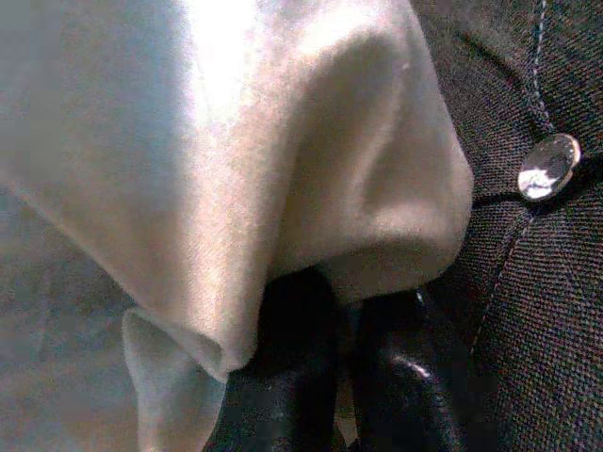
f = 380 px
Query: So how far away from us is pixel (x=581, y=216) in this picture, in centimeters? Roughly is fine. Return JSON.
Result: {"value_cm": 7}
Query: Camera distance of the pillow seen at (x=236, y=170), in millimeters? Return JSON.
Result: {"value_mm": 55}
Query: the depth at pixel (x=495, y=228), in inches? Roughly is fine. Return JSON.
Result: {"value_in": 3}
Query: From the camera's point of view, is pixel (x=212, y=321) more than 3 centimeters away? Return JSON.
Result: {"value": true}
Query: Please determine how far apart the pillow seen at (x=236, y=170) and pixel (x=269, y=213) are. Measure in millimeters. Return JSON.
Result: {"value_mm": 8}
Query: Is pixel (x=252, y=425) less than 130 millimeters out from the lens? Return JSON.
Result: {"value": true}
